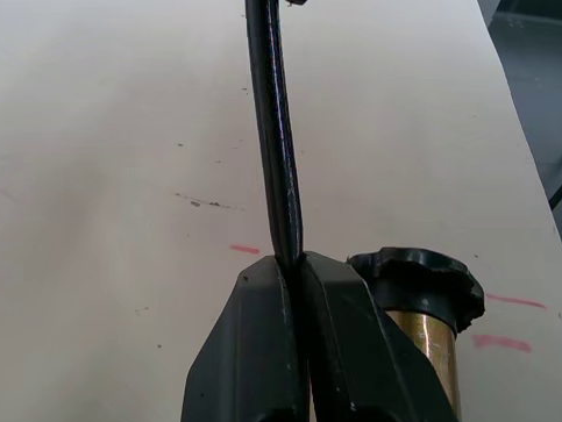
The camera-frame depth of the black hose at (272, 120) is 9.5 cm.
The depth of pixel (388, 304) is 14.1 cm.
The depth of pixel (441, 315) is 13.9 cm.
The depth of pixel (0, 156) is 20.6 cm.
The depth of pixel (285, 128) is 9.6 cm.
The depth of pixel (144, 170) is 21.3 cm.
